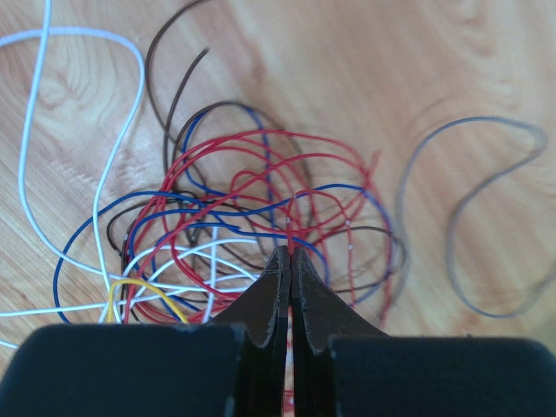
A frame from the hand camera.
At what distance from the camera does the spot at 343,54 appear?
197 mm
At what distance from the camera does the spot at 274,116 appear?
200 mm
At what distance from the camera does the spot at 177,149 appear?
196 mm
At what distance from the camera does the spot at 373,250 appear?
225 mm
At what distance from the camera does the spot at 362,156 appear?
211 mm
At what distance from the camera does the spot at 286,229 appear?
210 mm
